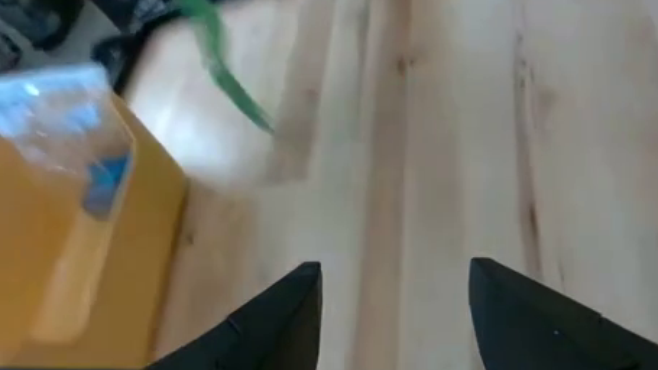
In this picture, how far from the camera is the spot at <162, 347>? 37.6 cm
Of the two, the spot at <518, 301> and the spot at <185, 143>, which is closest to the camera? the spot at <518, 301>
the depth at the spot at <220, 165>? 46.6 cm
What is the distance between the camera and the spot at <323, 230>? 36.5 cm
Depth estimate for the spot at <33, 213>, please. 48.0 cm
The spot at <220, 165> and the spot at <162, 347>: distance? 17.7 cm
